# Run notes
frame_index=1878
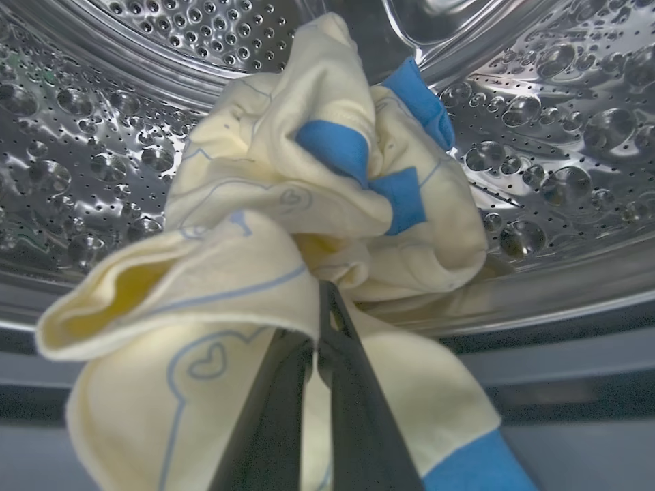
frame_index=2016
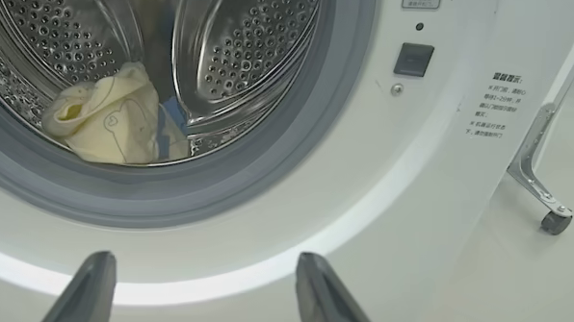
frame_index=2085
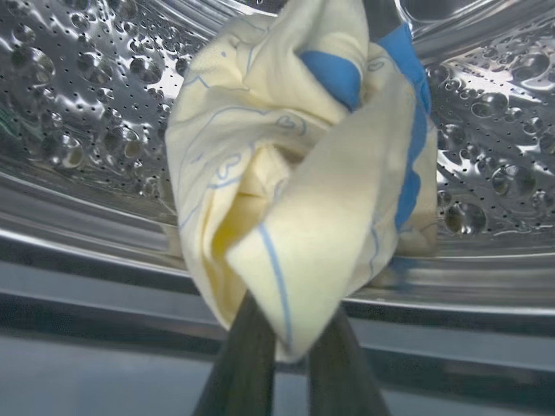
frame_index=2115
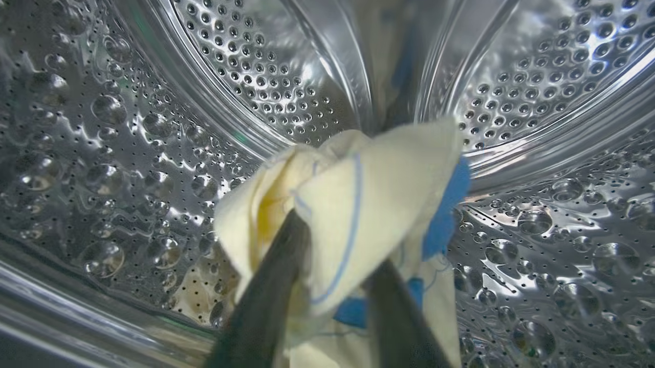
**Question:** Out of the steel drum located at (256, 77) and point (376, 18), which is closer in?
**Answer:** Should be point (376, 18).

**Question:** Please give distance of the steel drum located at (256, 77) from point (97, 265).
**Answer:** Estimated: 21.6 cm.

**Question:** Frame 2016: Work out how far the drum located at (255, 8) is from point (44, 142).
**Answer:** Close to 21.5 cm.

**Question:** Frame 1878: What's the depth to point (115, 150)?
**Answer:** Roughly 25.6 cm.

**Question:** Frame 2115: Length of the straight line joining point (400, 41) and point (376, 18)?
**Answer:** Roughly 2.8 cm.

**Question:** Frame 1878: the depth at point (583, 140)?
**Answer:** About 20.7 cm from the camera.

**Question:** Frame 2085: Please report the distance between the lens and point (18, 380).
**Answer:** Somewhere near 9.5 cm.

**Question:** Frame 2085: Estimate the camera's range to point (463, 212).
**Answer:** Roughly 20.5 cm.

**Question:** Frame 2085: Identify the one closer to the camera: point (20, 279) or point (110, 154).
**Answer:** Point (20, 279), it seems.

